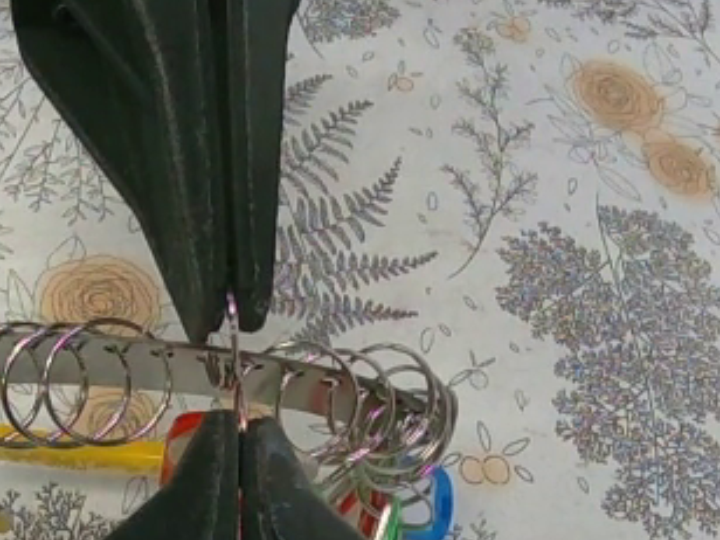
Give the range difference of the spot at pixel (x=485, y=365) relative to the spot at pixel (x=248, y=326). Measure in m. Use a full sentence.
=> How much farther the spot at pixel (x=485, y=365) is than the spot at pixel (x=248, y=326) from the camera: 0.162 m.
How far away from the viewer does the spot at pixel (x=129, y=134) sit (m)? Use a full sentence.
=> From where the picture was taken, the spot at pixel (x=129, y=134) is about 0.160 m away.
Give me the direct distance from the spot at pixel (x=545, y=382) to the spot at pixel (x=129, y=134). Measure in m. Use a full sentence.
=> Between the spot at pixel (x=545, y=382) and the spot at pixel (x=129, y=134), the distance is 0.191 m.
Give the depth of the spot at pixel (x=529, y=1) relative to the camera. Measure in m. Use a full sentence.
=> Along the camera's viewing axis, the spot at pixel (x=529, y=1) is 0.421 m out.
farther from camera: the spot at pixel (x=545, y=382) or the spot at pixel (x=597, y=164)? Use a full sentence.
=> Between the spot at pixel (x=545, y=382) and the spot at pixel (x=597, y=164), the object deeper in the scene is the spot at pixel (x=597, y=164).
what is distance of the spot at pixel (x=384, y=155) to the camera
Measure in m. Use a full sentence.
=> Measured from the camera, the spot at pixel (x=384, y=155) is 0.349 m away.
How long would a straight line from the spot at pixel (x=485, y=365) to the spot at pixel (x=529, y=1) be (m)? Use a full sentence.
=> The Euclidean distance from the spot at pixel (x=485, y=365) to the spot at pixel (x=529, y=1) measures 0.191 m.
